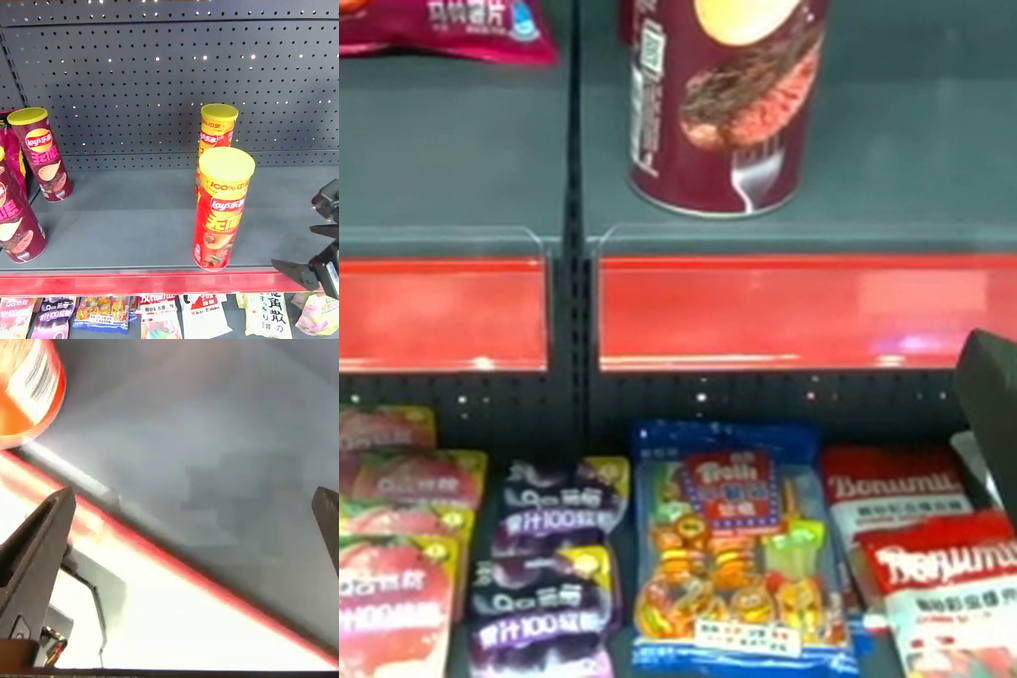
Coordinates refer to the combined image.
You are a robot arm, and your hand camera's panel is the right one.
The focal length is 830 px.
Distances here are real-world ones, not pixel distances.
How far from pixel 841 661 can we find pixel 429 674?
28.6cm

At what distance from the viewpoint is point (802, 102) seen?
29.3cm

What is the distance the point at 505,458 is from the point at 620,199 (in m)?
0.44

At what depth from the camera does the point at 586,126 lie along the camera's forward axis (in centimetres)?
35.9

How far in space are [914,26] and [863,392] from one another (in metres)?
0.36

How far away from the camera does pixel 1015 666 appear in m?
0.60

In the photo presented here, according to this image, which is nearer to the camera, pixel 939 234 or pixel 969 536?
pixel 939 234

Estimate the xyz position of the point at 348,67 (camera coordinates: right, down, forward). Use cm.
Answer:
(-16.3, -13.4, 40.0)

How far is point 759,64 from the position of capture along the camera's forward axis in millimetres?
273

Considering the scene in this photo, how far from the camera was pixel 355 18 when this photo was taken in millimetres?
393

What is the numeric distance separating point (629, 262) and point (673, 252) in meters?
0.01

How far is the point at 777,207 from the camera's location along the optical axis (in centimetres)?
30.9

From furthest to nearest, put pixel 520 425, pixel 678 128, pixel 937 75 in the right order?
pixel 520 425 > pixel 937 75 > pixel 678 128

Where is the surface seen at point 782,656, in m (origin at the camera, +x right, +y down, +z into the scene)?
(0.072, 0.221, 0.572)

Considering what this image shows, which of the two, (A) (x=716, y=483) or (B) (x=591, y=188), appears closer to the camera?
(B) (x=591, y=188)

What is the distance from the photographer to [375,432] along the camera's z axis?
0.68 m

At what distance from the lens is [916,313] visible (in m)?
0.30

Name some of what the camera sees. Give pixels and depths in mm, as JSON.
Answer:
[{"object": "snack packets", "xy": [733, 557], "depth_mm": 624}]
